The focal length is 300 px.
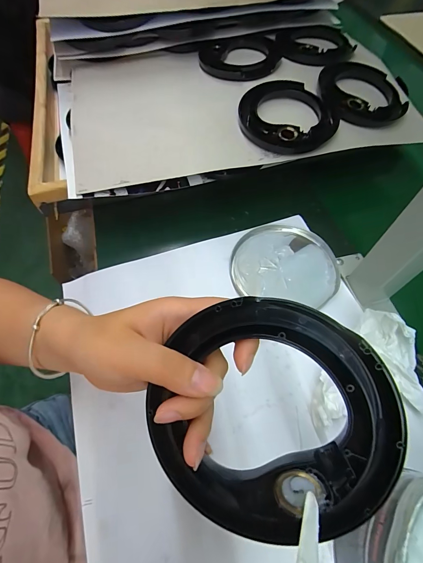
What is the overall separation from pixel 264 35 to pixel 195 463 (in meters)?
0.662

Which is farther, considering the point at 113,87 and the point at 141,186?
the point at 113,87

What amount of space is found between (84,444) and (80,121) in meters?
0.410

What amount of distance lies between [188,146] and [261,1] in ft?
0.966

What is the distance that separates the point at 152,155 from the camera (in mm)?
379

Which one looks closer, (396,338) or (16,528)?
(16,528)

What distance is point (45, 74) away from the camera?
551 millimetres

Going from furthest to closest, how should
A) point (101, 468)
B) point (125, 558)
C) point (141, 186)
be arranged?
point (141, 186), point (101, 468), point (125, 558)

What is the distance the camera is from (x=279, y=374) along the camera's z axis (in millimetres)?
321

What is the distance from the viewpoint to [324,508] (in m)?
0.162

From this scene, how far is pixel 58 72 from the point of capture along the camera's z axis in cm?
50.1

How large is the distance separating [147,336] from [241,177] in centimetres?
34.9

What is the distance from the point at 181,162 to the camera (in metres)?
0.376

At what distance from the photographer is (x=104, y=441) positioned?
0.965ft

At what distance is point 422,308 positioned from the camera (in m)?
0.847

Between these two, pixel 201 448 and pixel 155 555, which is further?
pixel 155 555

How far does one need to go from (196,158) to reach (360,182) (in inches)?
13.33

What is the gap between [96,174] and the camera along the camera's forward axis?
0.369 m

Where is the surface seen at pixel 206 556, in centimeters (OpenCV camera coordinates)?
(-0.4, 22.5, 25.4)

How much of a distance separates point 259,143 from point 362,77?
0.214 metres

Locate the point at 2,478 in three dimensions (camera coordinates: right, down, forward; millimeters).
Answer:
(-138, 129, 201)

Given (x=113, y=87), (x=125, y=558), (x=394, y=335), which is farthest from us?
(x=113, y=87)

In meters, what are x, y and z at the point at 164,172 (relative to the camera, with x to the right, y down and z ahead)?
(-0.058, -0.135, 0.365)
